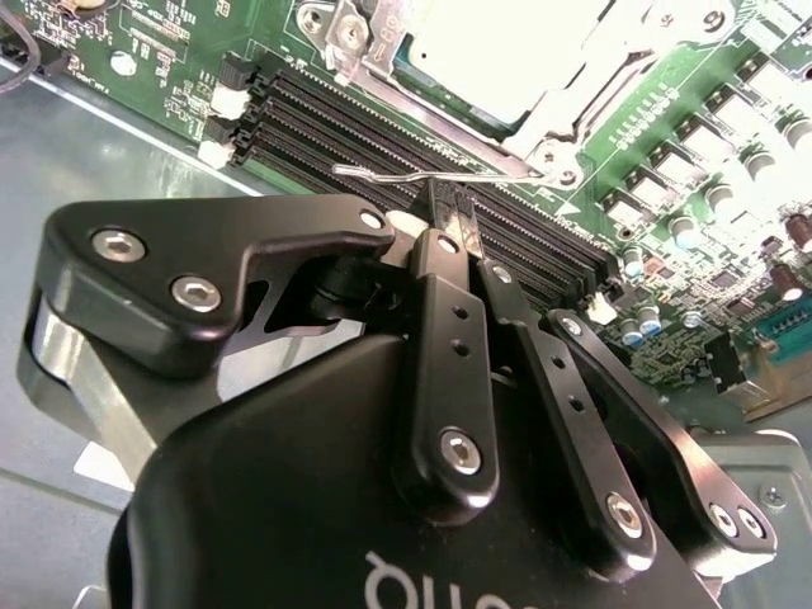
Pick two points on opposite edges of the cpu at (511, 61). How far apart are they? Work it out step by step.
Real size ≈ 4.7 cm
Opposite edges: (410, 61), (580, 61)
Size in pixels = 580 − 410 = 170 px
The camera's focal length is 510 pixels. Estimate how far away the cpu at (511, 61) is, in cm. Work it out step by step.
Distance = focal length × real size ÷ size in pixels = 510 × 4.7 ÷ 170 = 14.1 cm
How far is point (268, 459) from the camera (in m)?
0.062
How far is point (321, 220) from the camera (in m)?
0.108
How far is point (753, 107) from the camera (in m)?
0.141
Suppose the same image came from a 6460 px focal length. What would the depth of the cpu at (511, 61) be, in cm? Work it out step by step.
Distance = focal length × real size ÷ size in pixels = 6460 × 4.7 ÷ 170 = 178.6 cm
